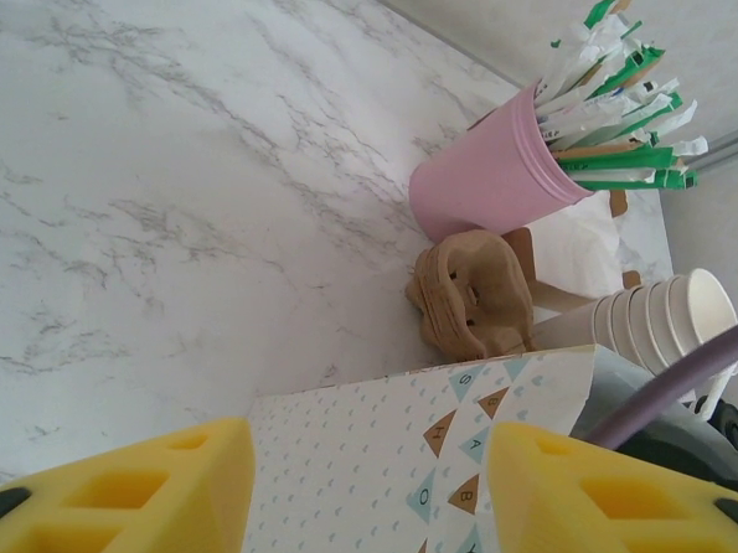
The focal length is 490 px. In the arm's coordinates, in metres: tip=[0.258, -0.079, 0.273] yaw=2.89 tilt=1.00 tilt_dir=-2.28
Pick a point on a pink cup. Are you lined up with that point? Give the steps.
Pink cup: pixel (497, 179)
Spot straight below the gripper: (135, 456)
Error right in the image ~ 0.230 m
Error up in the image ~ 0.230 m
Image right, in the arm's axes = (cos(yaw), sin(yaw)) = (cos(2.89), sin(2.89)) = (-0.969, 0.249)
Image up, in the arm's axes = (-sin(yaw), cos(yaw)) = (-0.249, -0.969)
Move = error right * image right + error up * image up = 0.230 * (-0.969, 0.249) + 0.230 * (-0.249, -0.969) = (-0.280, -0.166) m
Target = tip + move = (0.258, -0.079) + (-0.280, -0.166) = (-0.022, -0.245) m
Length of the move = sqrt((-0.280)**2 + (-0.166)**2) = 0.326 m
Lined up (within 0.02 m)? 0.326 >= 0.02, so no
